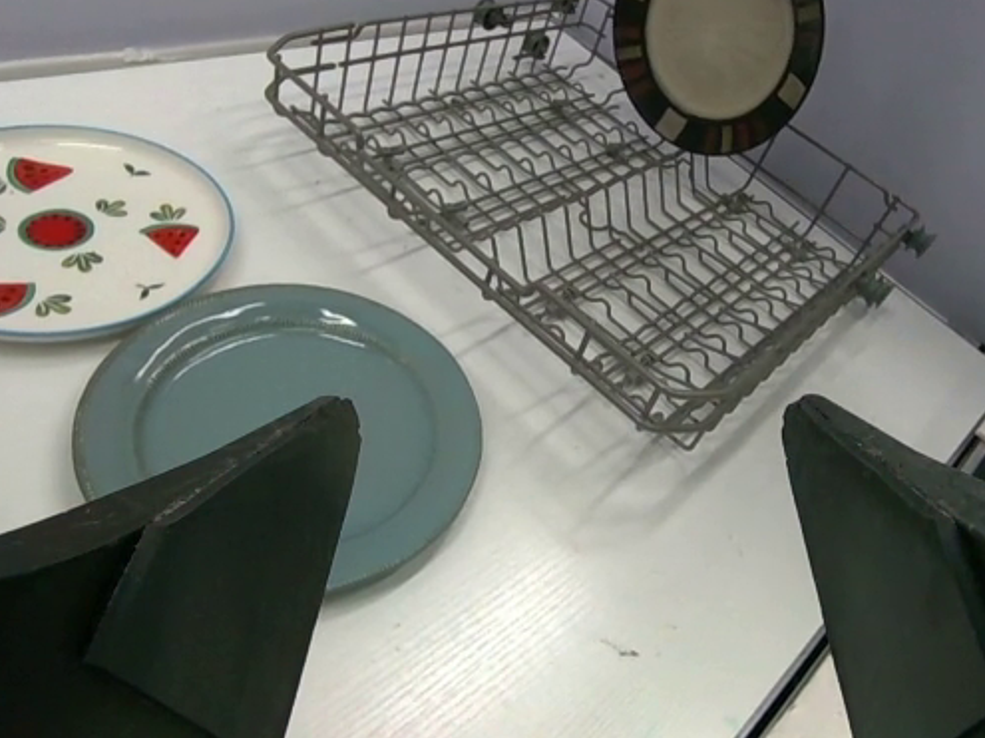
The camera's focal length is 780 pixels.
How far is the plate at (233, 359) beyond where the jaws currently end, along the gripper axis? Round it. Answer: 8 in
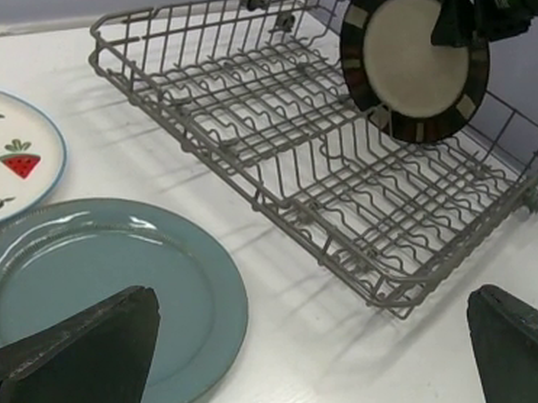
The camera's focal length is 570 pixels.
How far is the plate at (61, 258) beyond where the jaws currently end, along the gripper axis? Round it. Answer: 8 in
